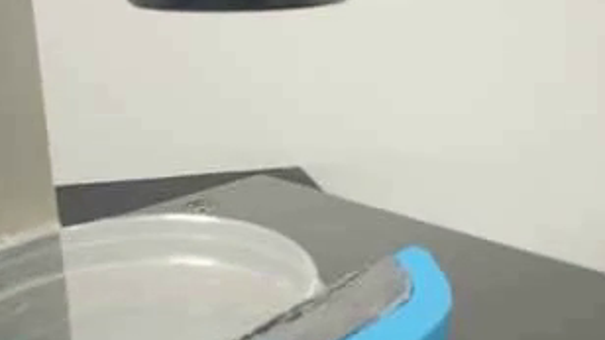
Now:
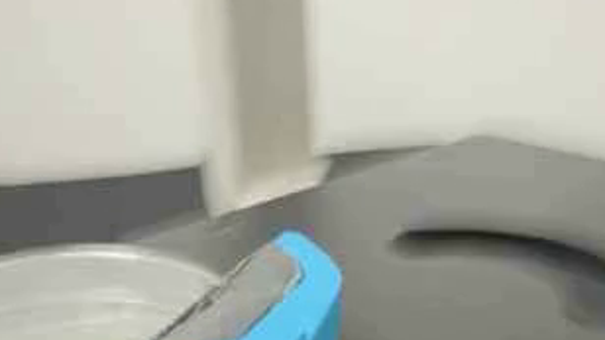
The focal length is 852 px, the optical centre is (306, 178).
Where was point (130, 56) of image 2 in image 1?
out of view
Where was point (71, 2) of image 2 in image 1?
out of view
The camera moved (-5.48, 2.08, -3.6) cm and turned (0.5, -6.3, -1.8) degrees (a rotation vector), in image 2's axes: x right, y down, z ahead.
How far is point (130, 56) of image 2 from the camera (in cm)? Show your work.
Same point in image 1: out of view, so can't triangulate
Estimated depth ≈ 80.7 cm
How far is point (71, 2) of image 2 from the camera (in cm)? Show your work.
Same point in image 1: out of view, so can't triangulate
Estimated depth ≈ 78.4 cm
